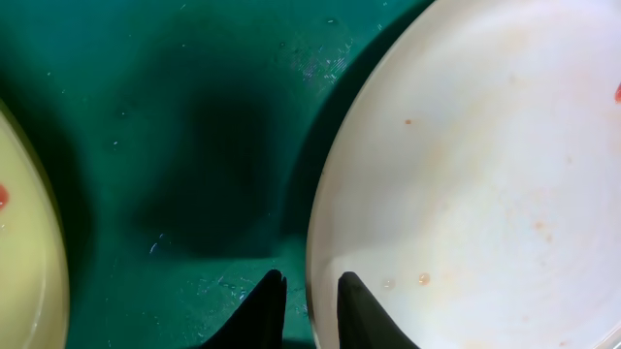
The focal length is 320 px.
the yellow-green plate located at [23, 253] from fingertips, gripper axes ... left 83 mm; up 12 mm; forward 1 mm
